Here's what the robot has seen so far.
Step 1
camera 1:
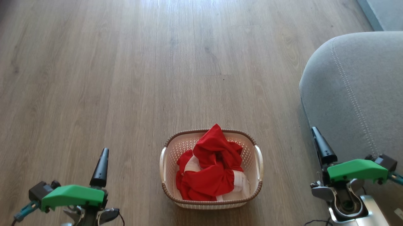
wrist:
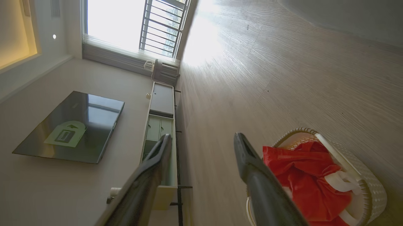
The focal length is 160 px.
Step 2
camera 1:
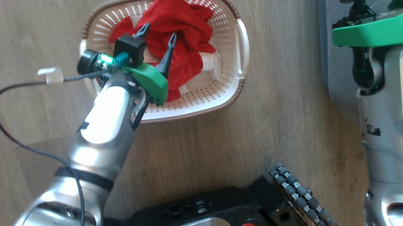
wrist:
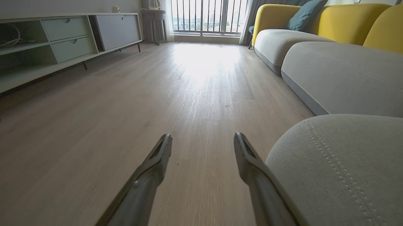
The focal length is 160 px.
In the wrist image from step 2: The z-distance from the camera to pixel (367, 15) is 3.6 ft.
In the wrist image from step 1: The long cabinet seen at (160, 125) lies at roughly 6.2 ft from the camera.
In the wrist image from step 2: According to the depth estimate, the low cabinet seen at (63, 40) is 3.7 ft from the camera.
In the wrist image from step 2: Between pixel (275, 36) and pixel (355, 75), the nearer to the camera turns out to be pixel (355, 75).
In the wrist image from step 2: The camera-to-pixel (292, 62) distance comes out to 3.7 ft.
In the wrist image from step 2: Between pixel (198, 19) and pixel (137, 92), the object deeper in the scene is pixel (198, 19).
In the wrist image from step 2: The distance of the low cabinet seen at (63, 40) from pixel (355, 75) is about 5.9 ft.
